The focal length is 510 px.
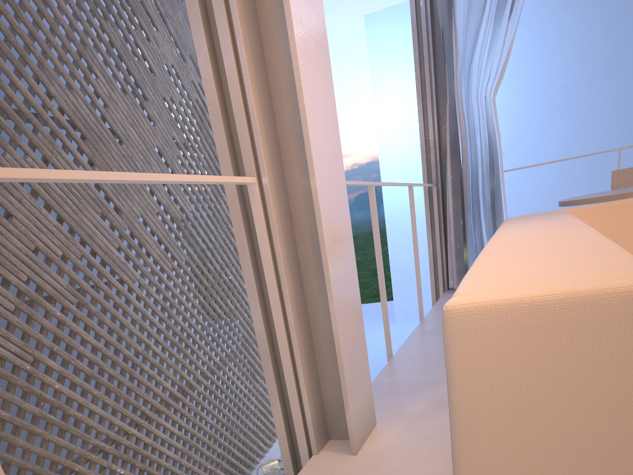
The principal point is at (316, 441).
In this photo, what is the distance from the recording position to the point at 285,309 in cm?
89

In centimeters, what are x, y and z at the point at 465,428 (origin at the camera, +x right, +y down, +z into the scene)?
(9, -1, 32)

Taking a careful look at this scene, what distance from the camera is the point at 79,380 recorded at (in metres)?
2.42

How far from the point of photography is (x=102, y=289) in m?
2.63

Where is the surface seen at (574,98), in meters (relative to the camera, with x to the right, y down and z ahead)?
(3.48, -4.63, 6.86)

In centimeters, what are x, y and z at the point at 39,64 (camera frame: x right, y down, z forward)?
(-129, -176, 237)

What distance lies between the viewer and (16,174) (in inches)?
16.7

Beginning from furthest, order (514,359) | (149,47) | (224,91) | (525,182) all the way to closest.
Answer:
(525,182)
(149,47)
(224,91)
(514,359)

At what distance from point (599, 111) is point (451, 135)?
648 centimetres

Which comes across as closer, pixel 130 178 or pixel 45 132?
pixel 130 178

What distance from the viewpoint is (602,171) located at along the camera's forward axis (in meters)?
7.09

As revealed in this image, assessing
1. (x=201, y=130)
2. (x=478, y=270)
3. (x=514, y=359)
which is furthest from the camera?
(x=201, y=130)

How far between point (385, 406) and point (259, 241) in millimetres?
481

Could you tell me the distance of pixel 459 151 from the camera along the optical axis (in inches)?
88.1

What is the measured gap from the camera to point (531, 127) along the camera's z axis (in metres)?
7.15

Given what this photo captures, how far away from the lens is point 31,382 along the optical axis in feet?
7.33

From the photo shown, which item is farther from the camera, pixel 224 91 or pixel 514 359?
pixel 224 91

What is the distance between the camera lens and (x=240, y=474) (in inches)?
160

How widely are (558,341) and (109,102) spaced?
3.27m

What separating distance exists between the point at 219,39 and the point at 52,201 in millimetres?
1977

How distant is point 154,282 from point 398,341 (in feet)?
17.0

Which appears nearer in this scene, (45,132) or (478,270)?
(478,270)

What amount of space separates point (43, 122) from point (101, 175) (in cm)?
246
